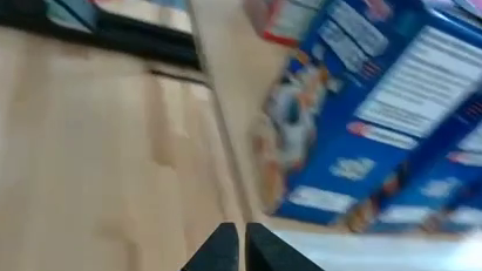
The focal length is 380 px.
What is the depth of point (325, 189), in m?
0.193
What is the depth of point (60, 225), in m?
0.321
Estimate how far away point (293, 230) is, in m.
0.206
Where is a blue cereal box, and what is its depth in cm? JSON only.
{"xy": [398, 55], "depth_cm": 14.1}
